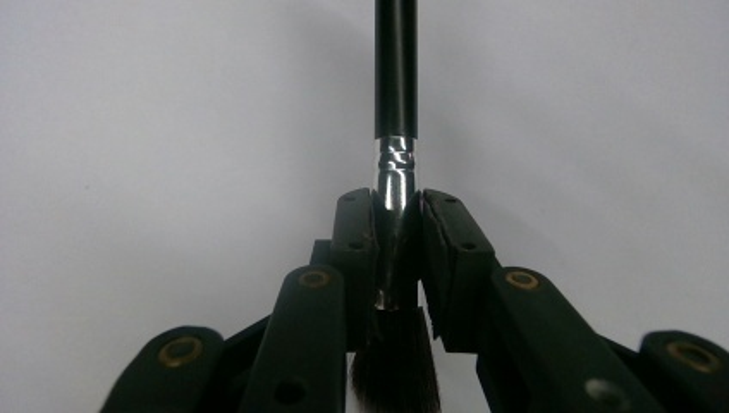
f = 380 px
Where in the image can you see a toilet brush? I don't see the toilet brush anywhere in the frame.
What is the distance between the camera and pixel (439, 302)? Roughly is fine. I'd say 8 centimetres.
Is there a makeup brush in view? (Y/N) Y
Give me the range from the camera to pixel (262, 83). Roughly is fine. Pixel (262, 83) sits about 15 centimetres away.
